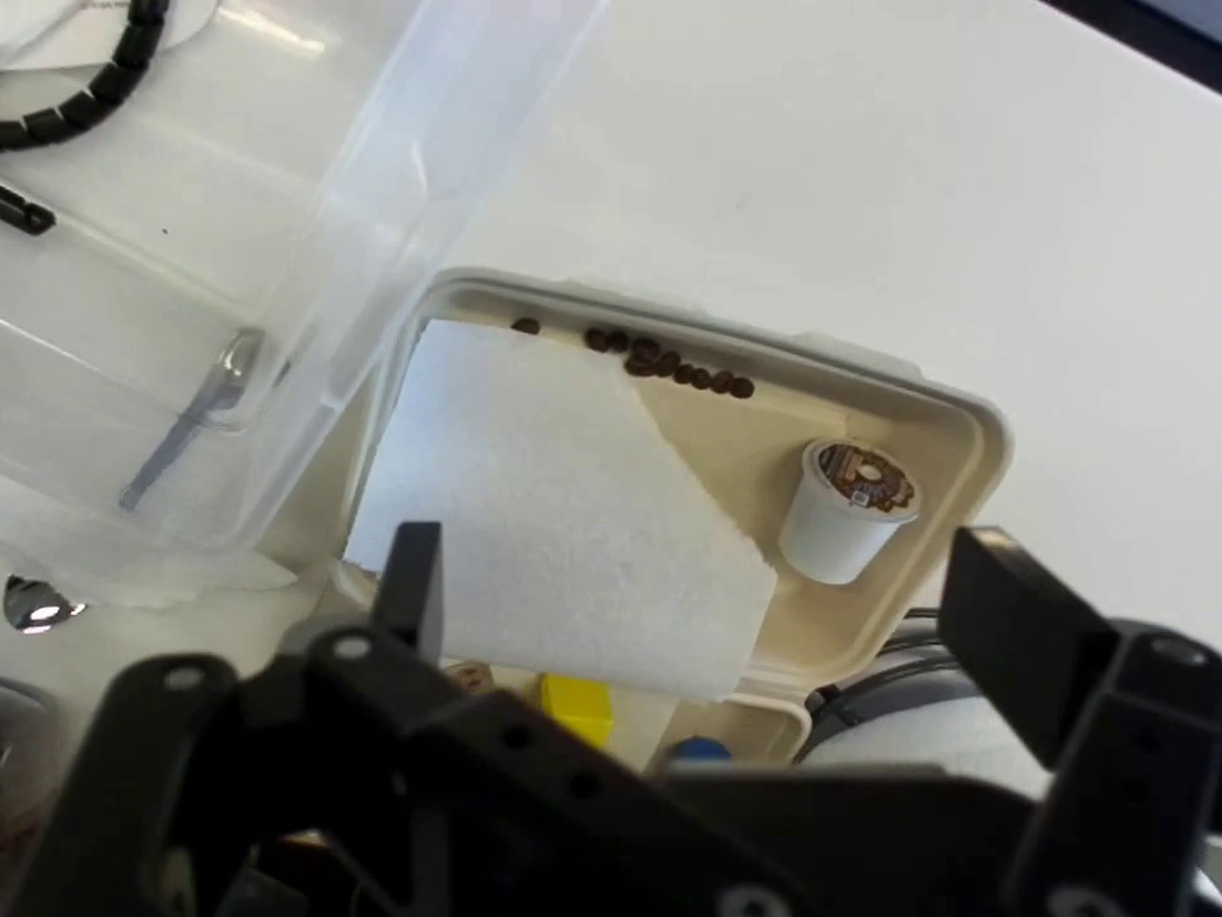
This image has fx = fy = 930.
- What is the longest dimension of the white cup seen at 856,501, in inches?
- 2.3 in
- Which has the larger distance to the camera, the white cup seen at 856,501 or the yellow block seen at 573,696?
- The yellow block
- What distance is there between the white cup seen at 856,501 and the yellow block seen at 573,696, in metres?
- 0.156 m
